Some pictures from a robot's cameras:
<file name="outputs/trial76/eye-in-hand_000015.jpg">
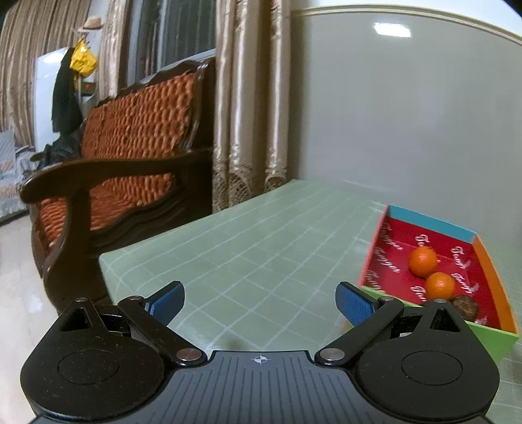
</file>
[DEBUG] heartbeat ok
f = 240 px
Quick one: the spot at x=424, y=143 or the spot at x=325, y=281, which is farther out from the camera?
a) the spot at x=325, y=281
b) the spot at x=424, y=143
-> b)
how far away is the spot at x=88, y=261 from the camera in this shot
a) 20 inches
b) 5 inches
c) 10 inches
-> a)
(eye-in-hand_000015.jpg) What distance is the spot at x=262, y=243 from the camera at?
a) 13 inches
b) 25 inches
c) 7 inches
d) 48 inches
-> a)
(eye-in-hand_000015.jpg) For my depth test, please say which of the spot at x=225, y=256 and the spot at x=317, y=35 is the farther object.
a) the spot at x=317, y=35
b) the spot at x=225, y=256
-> a)
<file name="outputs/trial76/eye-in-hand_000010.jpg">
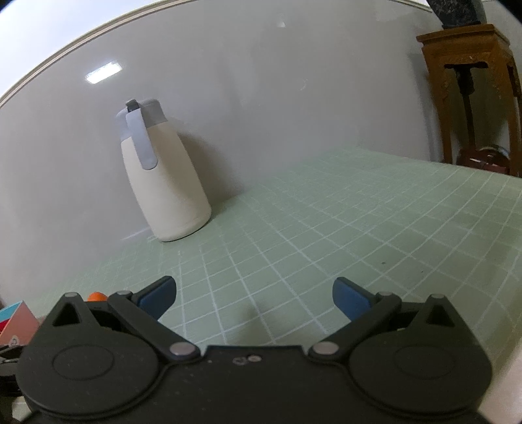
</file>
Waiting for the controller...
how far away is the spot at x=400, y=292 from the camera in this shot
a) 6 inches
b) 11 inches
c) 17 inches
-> a)
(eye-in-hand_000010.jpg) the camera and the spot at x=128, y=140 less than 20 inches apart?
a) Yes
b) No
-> a)
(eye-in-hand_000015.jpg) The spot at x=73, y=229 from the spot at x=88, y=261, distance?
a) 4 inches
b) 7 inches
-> a)
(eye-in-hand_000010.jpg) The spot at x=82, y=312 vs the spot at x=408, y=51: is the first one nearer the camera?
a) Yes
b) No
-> a)
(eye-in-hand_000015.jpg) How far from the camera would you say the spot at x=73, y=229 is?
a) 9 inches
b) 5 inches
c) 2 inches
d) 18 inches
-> d)
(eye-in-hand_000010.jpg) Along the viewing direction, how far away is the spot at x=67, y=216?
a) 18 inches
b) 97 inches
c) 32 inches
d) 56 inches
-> a)
